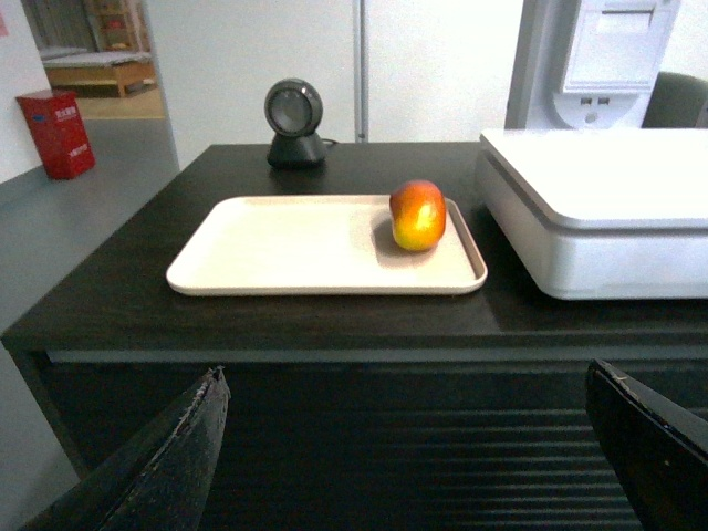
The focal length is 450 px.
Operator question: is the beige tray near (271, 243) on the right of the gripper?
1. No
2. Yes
1.

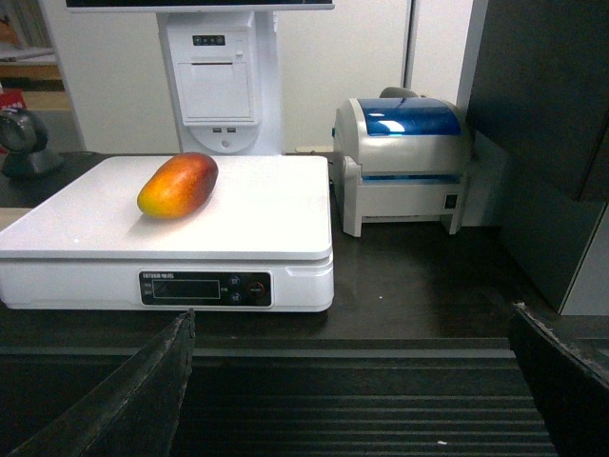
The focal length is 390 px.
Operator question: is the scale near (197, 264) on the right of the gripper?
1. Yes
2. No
2.

